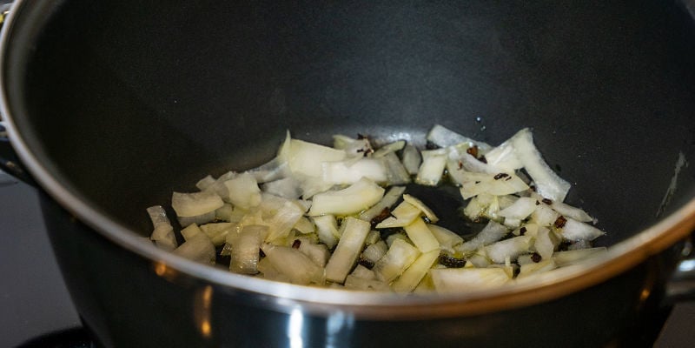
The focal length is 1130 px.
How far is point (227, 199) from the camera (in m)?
0.420
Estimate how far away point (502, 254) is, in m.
0.396
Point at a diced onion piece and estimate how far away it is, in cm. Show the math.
Position in the image: (467, 278)
Endpoints: (432, 280), (508, 277)
Apparent span = √((508 − 432)² + (280 − 277)²) = 76 px
Actual span ≈ 2.5 cm
Distance = focal length × actual span ÷ apparent span = 1130 × 2.5 ÷ 76 = 37.2 cm
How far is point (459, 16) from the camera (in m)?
0.428
